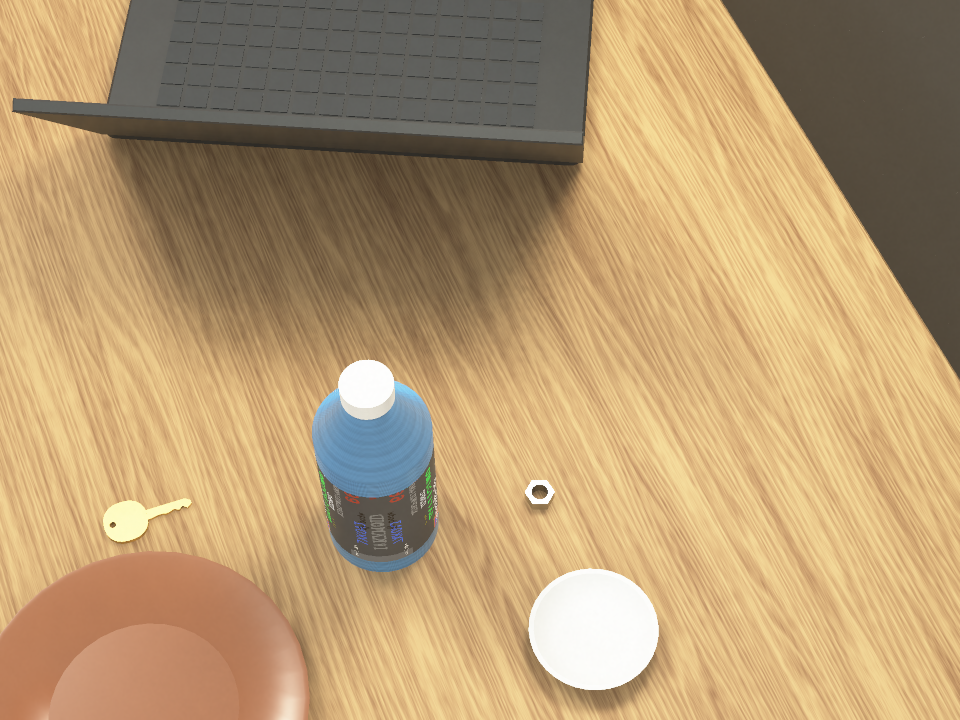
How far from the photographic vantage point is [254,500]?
46.07 inches

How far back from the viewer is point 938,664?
1111 millimetres

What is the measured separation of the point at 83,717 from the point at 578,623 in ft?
0.968

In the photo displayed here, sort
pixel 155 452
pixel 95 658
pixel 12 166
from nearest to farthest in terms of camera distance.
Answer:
1. pixel 95 658
2. pixel 155 452
3. pixel 12 166

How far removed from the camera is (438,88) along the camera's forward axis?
1315 mm

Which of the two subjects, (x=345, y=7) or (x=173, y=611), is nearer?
(x=173, y=611)

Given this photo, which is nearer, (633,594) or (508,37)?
(633,594)

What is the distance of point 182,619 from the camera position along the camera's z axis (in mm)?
1124

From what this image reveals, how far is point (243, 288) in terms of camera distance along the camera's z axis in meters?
1.249

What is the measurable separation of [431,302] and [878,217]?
0.477 meters

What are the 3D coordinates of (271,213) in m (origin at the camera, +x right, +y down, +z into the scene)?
(-0.142, -0.099, 1.279)

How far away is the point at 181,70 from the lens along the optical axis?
1.326 m

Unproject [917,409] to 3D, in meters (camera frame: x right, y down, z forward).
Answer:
(0.278, 0.031, 1.198)

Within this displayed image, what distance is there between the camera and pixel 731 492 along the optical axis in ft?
3.837

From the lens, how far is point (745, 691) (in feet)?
3.623

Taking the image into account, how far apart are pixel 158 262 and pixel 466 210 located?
21.0 cm

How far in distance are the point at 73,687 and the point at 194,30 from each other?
491 millimetres
